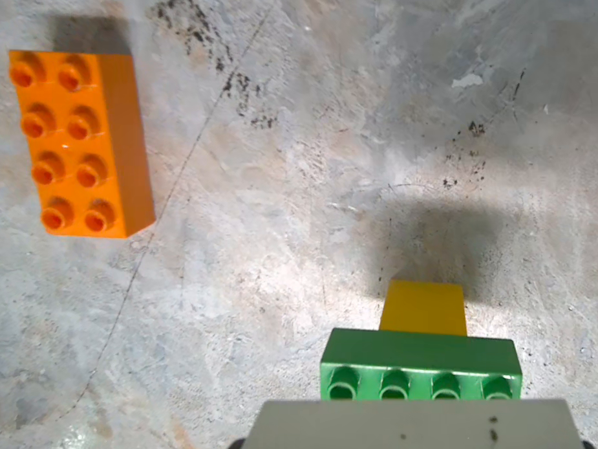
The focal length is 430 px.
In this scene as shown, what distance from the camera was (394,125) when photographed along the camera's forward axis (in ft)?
0.544

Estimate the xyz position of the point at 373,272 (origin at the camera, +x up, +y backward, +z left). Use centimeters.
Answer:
(-1.9, -18.6, -3.3)

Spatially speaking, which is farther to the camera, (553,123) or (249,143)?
(249,143)

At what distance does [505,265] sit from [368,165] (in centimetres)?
7.0

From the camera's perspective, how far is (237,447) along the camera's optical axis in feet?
0.302

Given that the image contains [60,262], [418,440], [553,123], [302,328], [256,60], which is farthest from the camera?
[60,262]

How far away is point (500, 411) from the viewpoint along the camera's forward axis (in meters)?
0.079

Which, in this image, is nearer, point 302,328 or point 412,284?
point 412,284

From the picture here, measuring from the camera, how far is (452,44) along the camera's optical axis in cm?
15.1

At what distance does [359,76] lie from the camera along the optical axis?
0.164 metres

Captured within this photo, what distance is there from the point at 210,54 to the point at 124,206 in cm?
6.4

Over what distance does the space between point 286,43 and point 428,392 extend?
12.6 centimetres

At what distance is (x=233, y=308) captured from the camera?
0.684 feet

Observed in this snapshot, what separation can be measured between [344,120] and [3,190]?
0.145 meters

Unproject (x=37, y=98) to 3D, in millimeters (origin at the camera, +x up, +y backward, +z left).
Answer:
(42, -184, 88)

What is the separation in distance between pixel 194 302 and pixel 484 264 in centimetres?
12.9

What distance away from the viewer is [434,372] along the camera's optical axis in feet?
0.427

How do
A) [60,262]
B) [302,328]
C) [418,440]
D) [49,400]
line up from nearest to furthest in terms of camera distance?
1. [418,440]
2. [302,328]
3. [60,262]
4. [49,400]

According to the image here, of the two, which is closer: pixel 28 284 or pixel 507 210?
pixel 507 210

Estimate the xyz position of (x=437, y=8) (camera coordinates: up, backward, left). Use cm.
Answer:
(7.3, -15.0, -5.0)

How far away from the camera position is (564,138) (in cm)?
14.9

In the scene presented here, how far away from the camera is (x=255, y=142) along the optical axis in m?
0.183

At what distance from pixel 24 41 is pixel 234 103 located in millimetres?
79
